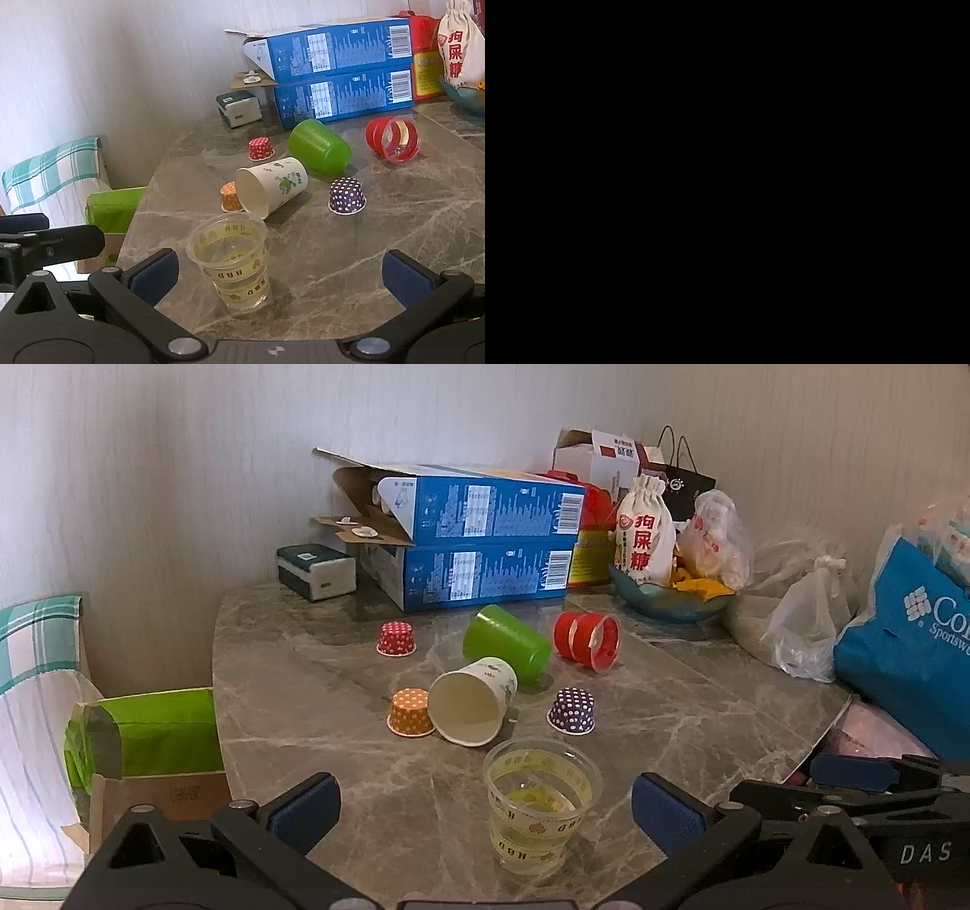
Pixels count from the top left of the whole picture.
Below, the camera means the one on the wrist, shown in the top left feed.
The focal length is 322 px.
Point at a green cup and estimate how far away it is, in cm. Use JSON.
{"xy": [319, 146], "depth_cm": 47.1}
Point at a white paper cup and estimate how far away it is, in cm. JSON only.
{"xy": [272, 186], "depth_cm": 40.2}
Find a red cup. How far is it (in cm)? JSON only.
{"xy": [392, 138], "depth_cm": 46.3}
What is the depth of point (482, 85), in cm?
48.2
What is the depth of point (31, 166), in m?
0.861
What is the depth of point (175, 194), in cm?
55.0
